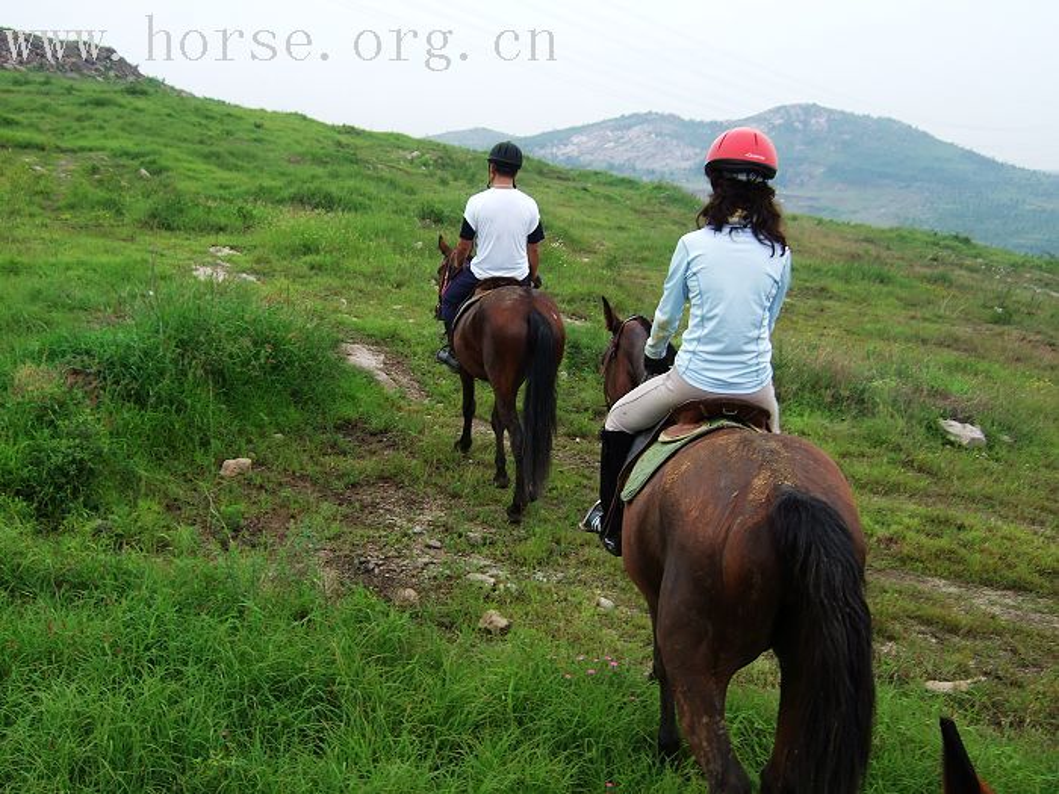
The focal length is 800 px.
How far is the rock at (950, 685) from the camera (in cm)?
425.8
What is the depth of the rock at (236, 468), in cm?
578.5
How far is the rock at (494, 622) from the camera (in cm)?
422.7
